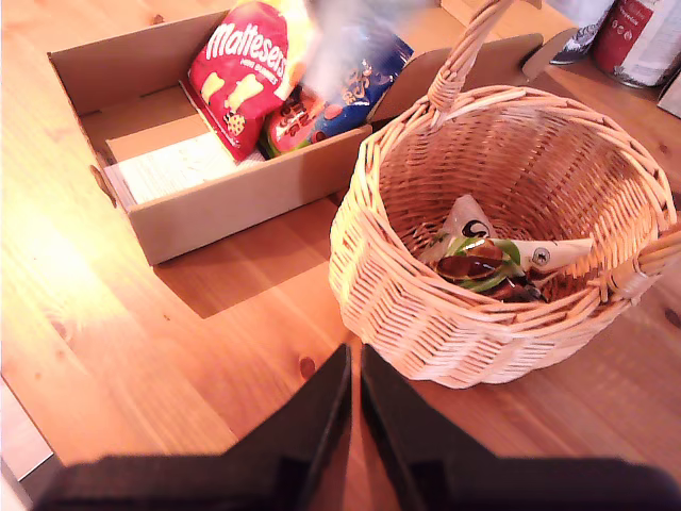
(1) Checking: how far is the surface at (102,64) from my camera right now?
1) 727 mm
2) 432 mm
Solution: 2) 432 mm
(2) I need to know if the surface at (445,82) is closer than 500 mm to the camera.
1) Yes
2) No
Solution: 1) Yes
(3) Measure how much further back the surface at (136,190) is relative to the surface at (446,234).
1) 87 mm
2) 61 mm
3) 125 mm
Solution: 2) 61 mm
(4) Work out how far the surface at (528,187) is from the camera's viewpoint.
1) 262 mm
2) 397 mm
3) 172 mm
4) 603 mm
Solution: 2) 397 mm
(5) Estimate how far the surface at (260,135) lies from the surface at (136,190) in the physical scene.
1) 118 mm
2) 63 mm
3) 33 mm
4) 17 mm
Solution: 1) 118 mm
(6) How far does the camera sit from the surface at (260,135)?
1) 175 mm
2) 110 mm
3) 280 mm
4) 445 mm
Solution: 4) 445 mm
(7) What's the range from the camera to the surface at (339,33)?
1) 206 mm
2) 107 mm
3) 395 mm
4) 758 mm
Solution: 3) 395 mm
